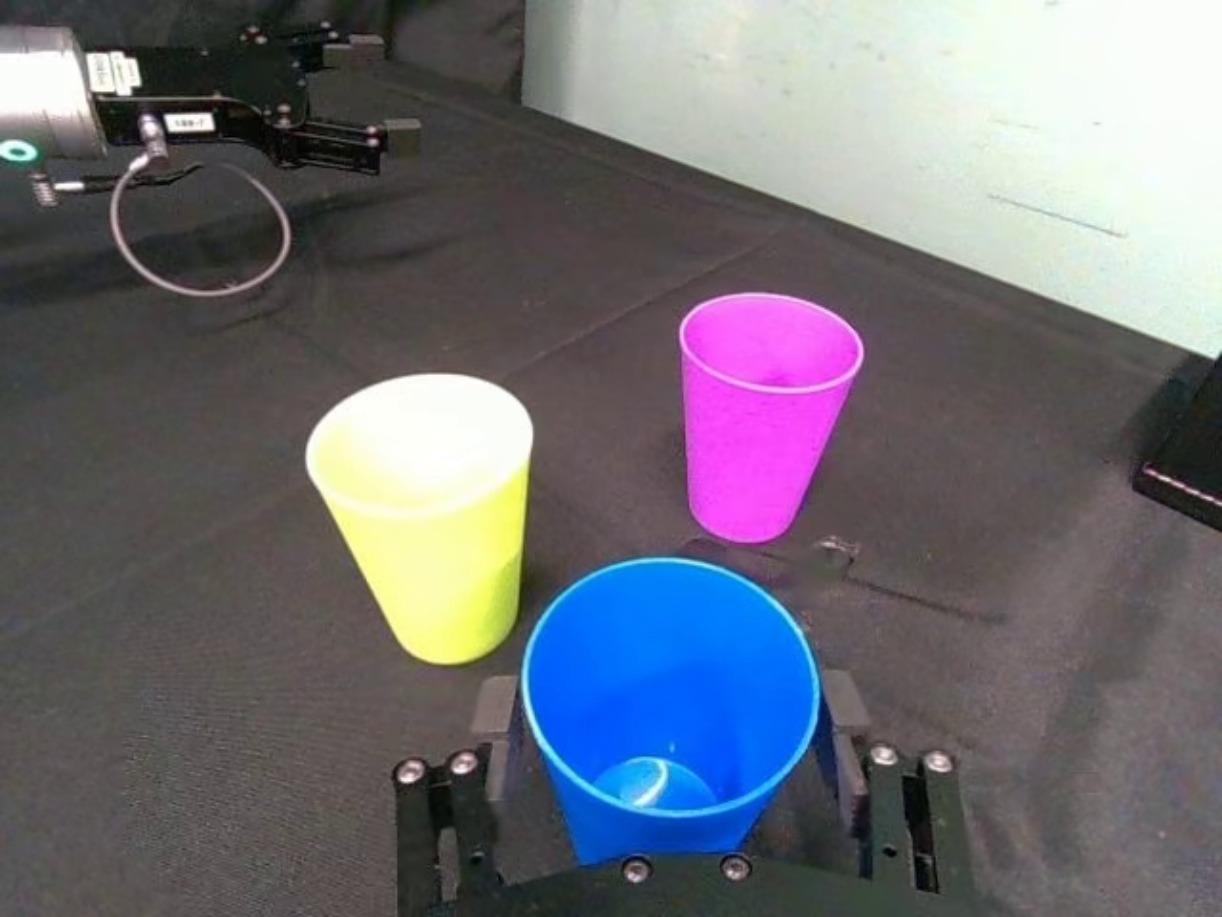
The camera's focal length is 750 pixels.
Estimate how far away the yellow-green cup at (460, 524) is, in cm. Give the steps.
True size ≈ 8.9 cm
Opposite edges: (385, 383), (513, 622)
Size in the image = √((513 - 385)² + (622 - 383)²) = 271 px
Depth = focal length × true size / size in the image = 750 × 8.9 / 271 = 24.6 cm
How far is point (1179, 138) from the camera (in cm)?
57.9
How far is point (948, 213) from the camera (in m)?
0.738
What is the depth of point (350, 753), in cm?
23.0
